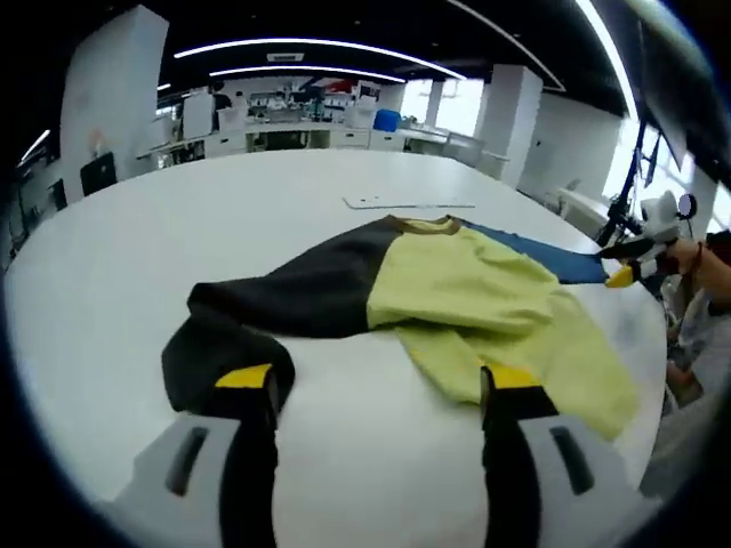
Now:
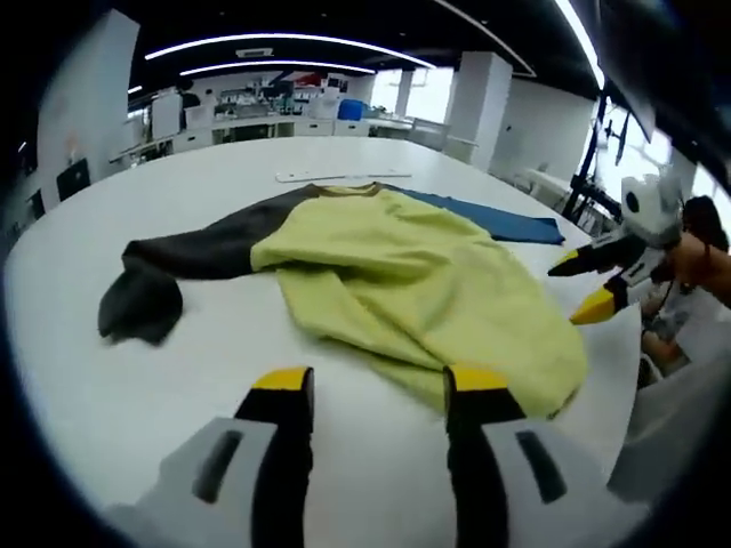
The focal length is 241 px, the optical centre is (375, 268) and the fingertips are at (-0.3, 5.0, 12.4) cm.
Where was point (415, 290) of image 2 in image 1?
[524, 347]
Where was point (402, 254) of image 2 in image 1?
[510, 312]
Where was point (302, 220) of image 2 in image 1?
[398, 264]
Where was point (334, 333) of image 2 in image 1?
[472, 398]
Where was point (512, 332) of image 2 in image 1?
[590, 379]
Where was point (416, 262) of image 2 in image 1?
[523, 321]
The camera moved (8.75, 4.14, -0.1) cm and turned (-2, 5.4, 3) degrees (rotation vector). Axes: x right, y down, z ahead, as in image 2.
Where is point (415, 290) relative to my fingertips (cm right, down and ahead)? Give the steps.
Same point in image 1: (524, 347)
Lens distortion: too large to triangulate
Estimated depth ≈ 19.7 cm
Right of the camera = (x − centre x) × depth / focal length = (415 − 375) × 19.7 / 241 = 3.3 cm
Down from the camera = (y − centre y) × depth / focal length = (290 − 268) × 19.7 / 241 = 1.8 cm
Offset = (right, down, depth) − fingertips = (3.3, 1.8, 19.7) − (-0.3, 5.0, 12.4) = (3.6, -3.2, 7.3) cm
Would closing now pinch that exact spot? no
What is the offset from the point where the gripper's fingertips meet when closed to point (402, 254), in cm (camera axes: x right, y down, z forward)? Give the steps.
Same point in image 1: (510, 312)
Lens distortion: too large to triangulate
Estimated depth ≈ 21.4 cm
Right of the camera = (x − centre x) × depth / focal length = (402 − 375) × 21.4 / 241 = 2.4 cm
Down from the camera = (y − centre y) × depth / focal length = (254 − 268) × 21.4 / 241 = -1.2 cm
Offset = (right, down, depth) − fingertips = (2.4, -1.2, 21.4) − (-0.3, 5.0, 12.4) = (2.7, -6.2, 9.0) cm
Would closing now pinch that exact spot? no
